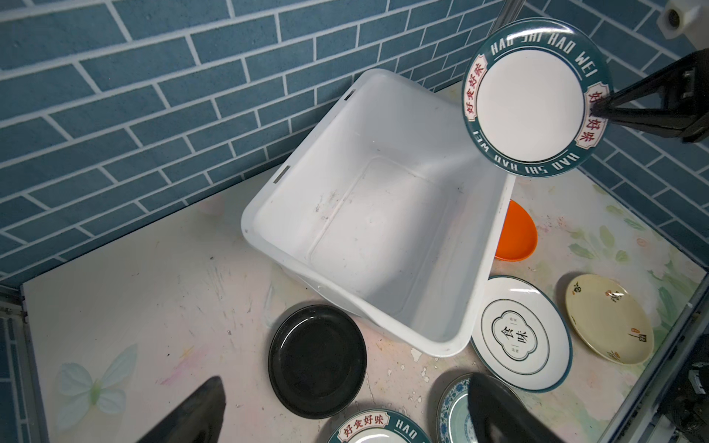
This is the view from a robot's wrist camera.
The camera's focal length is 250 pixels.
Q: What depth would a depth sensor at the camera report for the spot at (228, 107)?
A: The spot at (228, 107) sits about 41.5 cm away.
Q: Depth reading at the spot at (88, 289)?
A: Estimated at 41.9 cm.
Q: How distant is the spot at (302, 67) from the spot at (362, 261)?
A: I'd say 34.2 cm.
